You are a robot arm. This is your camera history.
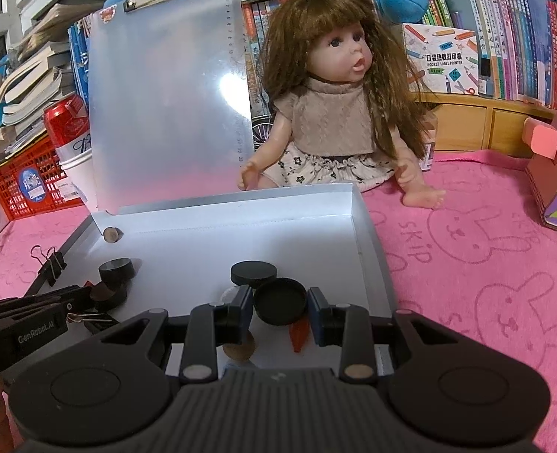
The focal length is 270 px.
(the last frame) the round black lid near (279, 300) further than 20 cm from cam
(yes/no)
no

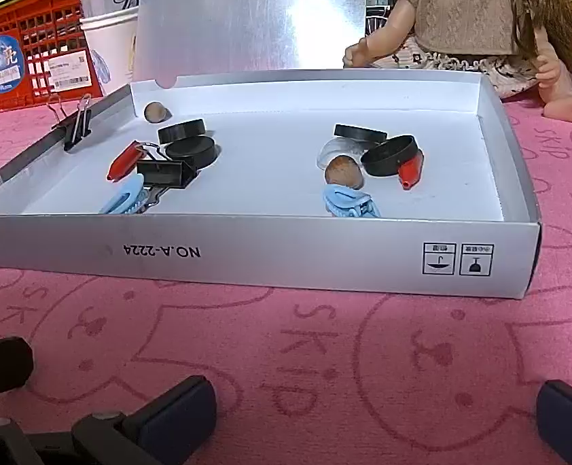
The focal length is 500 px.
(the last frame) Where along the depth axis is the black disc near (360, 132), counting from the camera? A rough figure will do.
approximately 31 cm

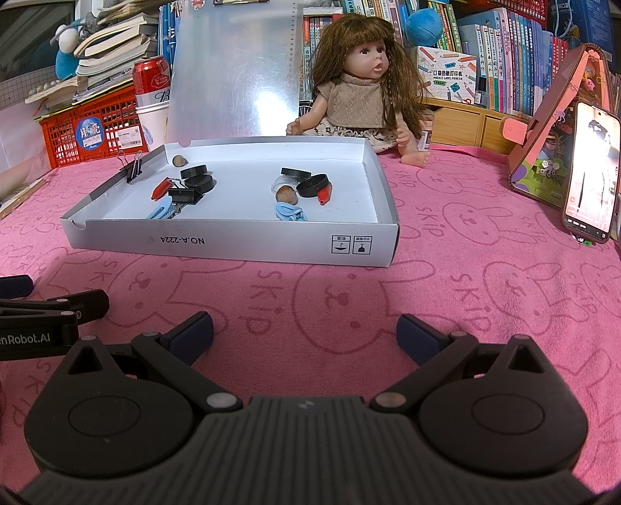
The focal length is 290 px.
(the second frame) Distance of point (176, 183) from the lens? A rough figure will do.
approximately 30 cm

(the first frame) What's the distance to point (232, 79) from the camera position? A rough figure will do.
approximately 29 cm

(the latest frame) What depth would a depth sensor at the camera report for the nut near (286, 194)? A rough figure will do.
approximately 27 cm

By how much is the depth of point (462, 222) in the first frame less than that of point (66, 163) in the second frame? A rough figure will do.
13 cm

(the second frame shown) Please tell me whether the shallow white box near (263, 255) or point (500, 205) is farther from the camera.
point (500, 205)

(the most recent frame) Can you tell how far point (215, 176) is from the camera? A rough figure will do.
approximately 34 cm

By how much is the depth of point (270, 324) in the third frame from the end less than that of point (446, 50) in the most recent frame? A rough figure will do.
23 cm

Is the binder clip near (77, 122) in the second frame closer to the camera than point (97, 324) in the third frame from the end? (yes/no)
no

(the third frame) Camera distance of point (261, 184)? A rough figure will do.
approximately 32 cm

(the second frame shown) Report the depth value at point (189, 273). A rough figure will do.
approximately 22 cm

